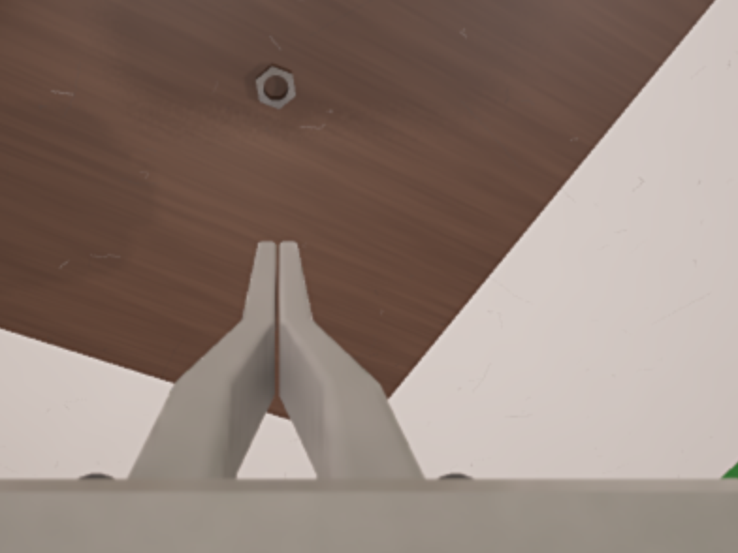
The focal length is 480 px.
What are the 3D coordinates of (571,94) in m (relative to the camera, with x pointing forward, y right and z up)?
(0.188, 0.072, 0.068)

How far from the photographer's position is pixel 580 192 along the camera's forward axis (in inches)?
8.39

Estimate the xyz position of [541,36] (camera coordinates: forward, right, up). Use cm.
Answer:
(17.3, 5.8, 8.4)

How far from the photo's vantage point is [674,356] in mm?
278

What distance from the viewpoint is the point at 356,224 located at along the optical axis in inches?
8.02

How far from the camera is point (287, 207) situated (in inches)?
7.63

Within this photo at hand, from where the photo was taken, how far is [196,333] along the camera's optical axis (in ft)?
0.733

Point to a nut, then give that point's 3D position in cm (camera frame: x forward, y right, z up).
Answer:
(270, 98), at (16.2, -3.5, 6.3)

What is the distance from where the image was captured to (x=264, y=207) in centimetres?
19.2

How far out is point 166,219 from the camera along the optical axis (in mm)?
187

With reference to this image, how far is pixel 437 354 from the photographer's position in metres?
0.254

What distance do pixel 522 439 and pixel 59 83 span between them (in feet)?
0.951
